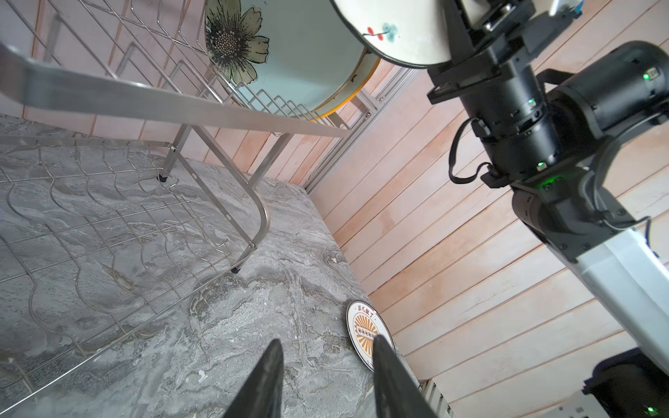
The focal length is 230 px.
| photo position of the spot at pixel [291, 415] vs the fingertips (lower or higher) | Lower. |
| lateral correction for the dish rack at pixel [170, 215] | Left. |
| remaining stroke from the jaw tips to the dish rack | 0.320 metres. |
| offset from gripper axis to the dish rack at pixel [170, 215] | Left 0.290 metres, down 0.109 metres. |
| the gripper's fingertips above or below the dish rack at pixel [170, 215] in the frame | Below. |
